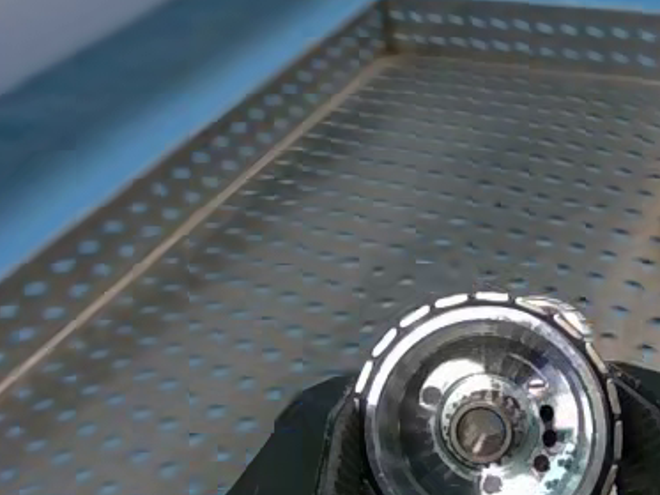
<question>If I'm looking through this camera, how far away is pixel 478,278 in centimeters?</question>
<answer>approx. 29.3cm</answer>
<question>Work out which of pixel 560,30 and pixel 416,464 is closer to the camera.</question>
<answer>pixel 416,464</answer>
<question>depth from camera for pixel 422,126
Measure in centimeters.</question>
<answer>approx. 39.6cm</answer>
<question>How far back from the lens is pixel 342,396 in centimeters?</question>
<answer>approx. 8.6cm</answer>
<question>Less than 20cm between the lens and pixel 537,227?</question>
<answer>no</answer>
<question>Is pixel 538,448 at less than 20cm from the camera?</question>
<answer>yes</answer>
